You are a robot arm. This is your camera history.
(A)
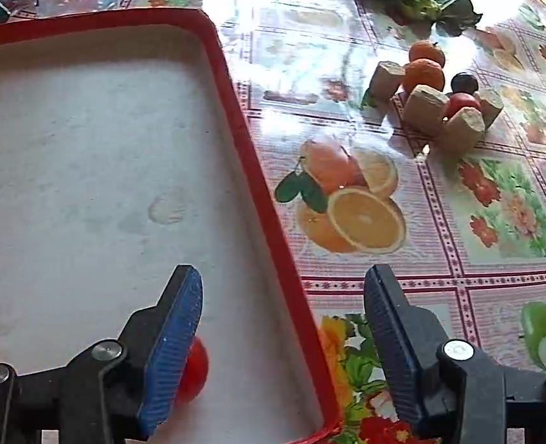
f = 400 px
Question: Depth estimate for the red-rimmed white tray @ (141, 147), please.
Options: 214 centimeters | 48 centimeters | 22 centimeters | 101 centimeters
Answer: 22 centimeters

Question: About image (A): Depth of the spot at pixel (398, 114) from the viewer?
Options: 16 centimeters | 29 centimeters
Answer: 29 centimeters

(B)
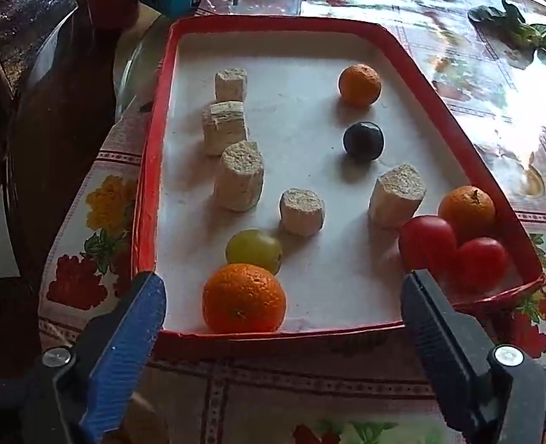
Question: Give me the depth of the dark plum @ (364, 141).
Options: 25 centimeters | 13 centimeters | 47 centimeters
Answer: 25 centimeters

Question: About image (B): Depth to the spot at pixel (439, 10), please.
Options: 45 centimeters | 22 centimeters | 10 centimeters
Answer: 45 centimeters

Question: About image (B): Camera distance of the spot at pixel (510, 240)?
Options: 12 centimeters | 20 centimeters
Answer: 20 centimeters

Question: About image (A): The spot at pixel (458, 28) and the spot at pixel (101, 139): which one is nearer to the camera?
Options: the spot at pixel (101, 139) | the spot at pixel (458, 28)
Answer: the spot at pixel (101, 139)

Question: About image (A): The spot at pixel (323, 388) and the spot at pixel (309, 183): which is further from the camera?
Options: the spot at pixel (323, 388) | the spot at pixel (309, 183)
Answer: the spot at pixel (309, 183)

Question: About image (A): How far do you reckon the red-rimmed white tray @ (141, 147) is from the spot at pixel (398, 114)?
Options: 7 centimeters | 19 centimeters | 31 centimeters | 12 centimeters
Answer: 19 centimeters

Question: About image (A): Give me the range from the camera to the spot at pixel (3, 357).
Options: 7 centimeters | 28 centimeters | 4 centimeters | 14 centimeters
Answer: 14 centimeters

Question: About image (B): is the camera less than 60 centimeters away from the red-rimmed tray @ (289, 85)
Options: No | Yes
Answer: Yes

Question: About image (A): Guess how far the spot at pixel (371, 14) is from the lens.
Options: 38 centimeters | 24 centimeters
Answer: 38 centimeters

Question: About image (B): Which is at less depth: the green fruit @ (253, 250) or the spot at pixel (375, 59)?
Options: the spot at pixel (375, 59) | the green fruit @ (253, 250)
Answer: the green fruit @ (253, 250)

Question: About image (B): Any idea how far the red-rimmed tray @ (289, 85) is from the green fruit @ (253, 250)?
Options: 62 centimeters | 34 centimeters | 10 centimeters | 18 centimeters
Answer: 18 centimeters

